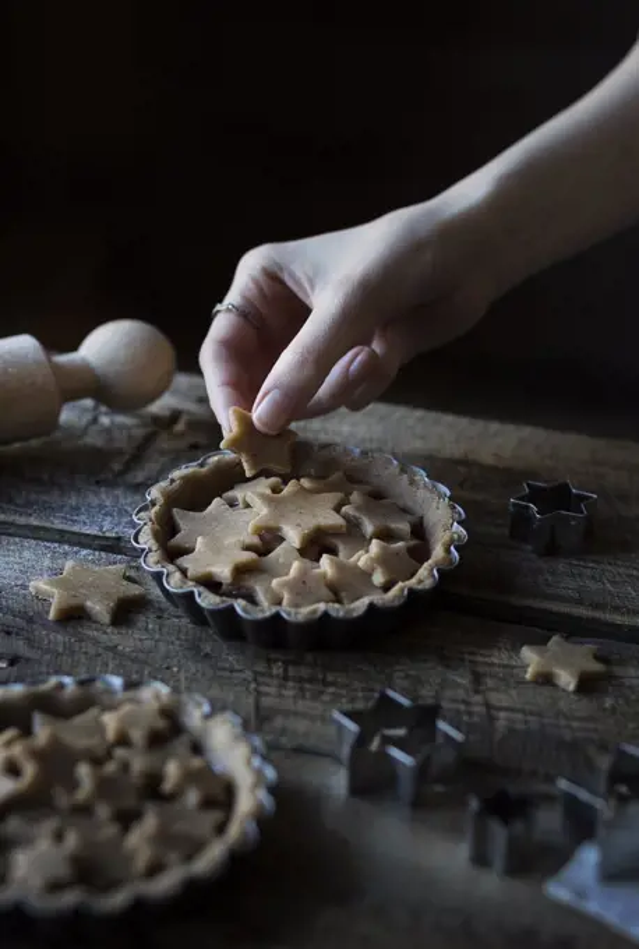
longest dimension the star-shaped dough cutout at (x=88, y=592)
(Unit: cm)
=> 4.3
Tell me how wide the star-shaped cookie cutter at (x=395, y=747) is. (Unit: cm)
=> 4.1
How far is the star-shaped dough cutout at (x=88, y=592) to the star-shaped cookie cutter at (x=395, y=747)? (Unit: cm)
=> 14.2
